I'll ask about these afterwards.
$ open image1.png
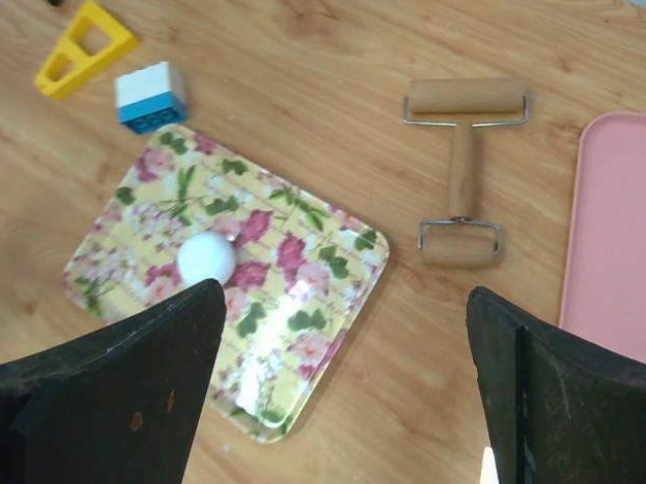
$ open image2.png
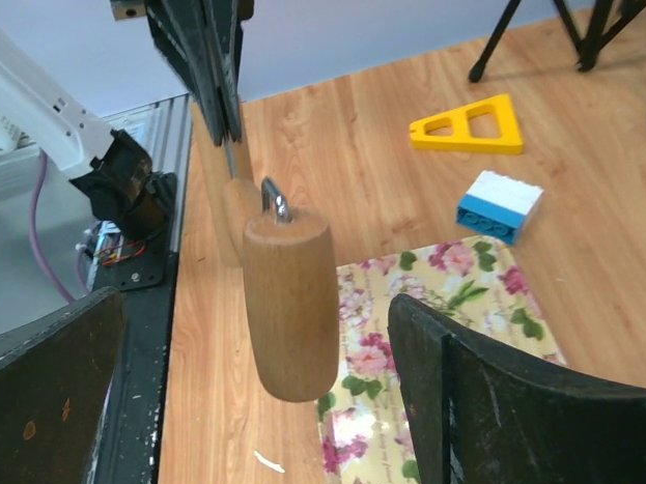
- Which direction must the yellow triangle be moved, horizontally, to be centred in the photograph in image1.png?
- Right.
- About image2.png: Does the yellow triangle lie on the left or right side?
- Right.
